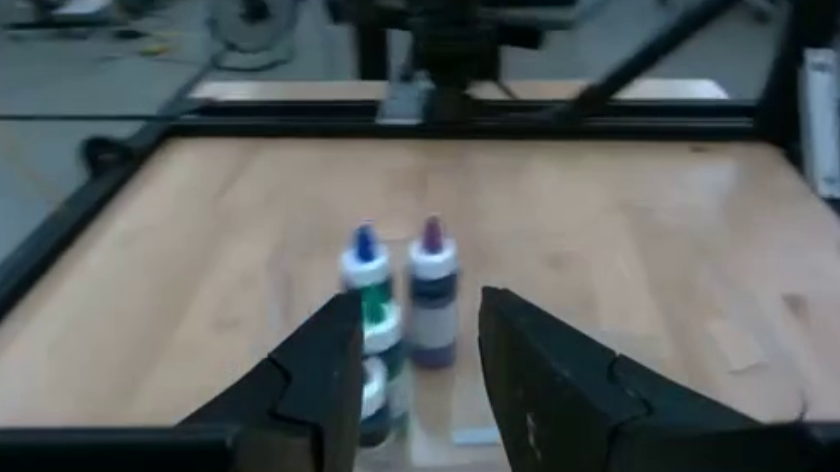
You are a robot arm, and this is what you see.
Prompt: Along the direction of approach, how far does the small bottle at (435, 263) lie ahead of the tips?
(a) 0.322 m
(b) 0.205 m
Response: b

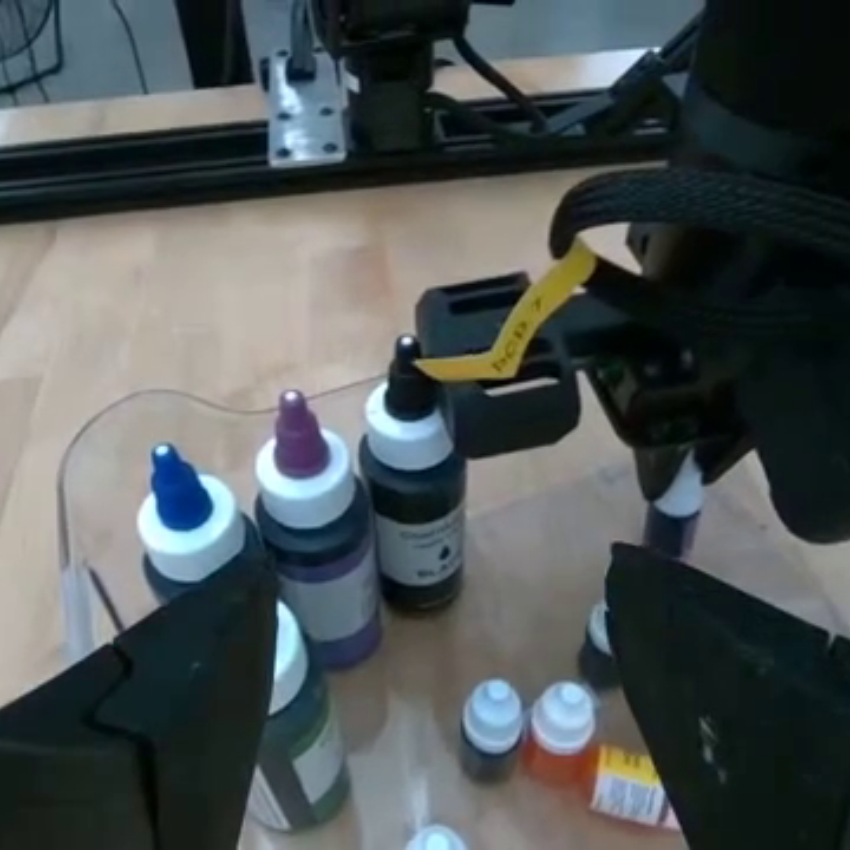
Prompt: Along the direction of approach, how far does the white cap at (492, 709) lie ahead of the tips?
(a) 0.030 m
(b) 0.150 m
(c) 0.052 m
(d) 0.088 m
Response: d

